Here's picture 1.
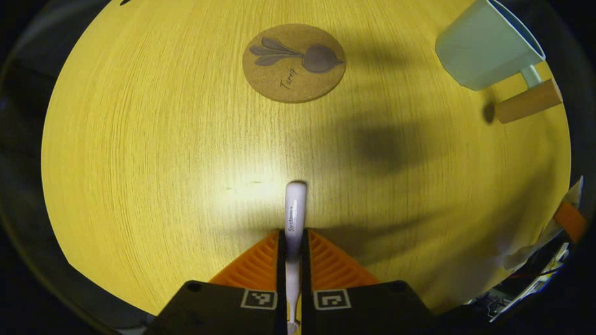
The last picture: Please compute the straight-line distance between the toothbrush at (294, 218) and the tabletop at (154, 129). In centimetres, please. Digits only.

14.3

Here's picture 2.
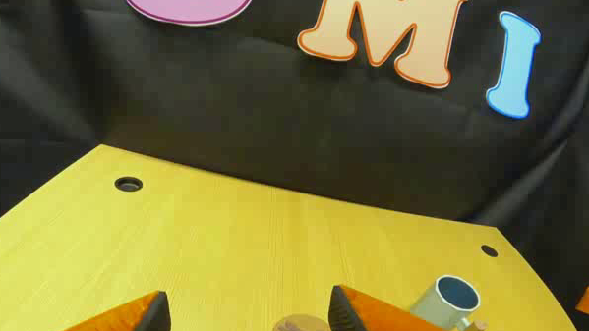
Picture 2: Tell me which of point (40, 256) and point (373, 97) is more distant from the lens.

point (373, 97)

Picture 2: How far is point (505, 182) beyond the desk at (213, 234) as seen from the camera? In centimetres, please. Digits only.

30.1

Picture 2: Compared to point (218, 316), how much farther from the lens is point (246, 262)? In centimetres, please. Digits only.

10.5

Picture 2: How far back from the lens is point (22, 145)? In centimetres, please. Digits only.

49.5

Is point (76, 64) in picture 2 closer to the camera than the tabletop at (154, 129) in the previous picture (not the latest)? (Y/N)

N

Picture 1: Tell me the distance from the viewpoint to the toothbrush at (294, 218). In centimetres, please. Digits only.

13.7

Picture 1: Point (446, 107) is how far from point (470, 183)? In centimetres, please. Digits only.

8.7

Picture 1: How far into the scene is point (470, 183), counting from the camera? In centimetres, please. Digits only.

14.9

